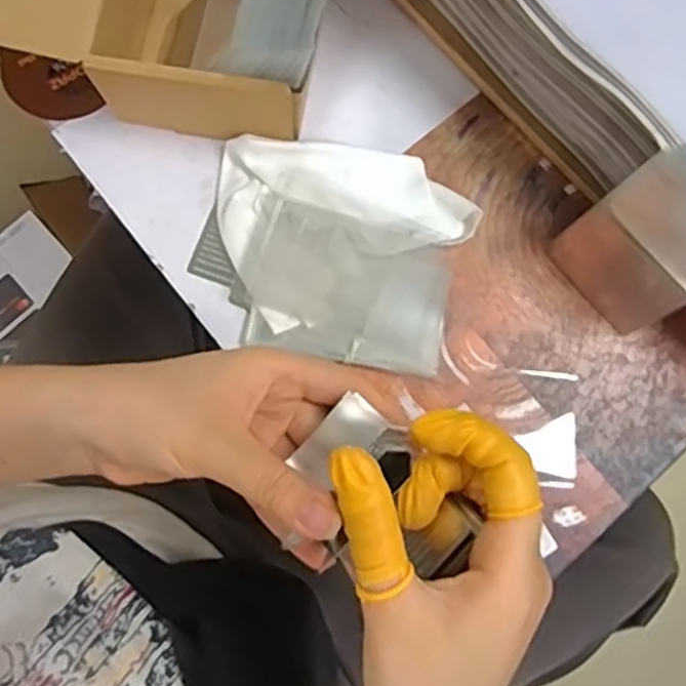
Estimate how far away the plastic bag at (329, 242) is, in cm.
34.3
